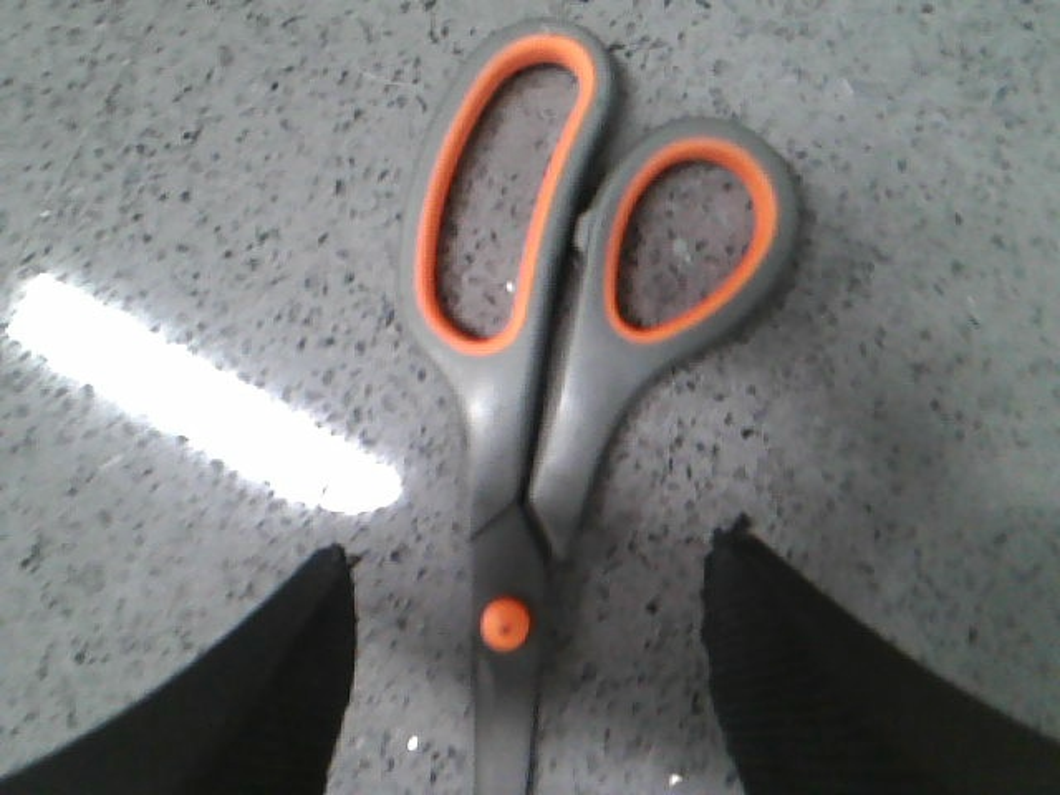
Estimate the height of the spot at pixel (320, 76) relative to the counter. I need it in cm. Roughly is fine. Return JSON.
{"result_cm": 0}
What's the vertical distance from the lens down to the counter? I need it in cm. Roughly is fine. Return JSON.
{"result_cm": 17}
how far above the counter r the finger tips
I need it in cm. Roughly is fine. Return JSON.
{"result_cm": 6}
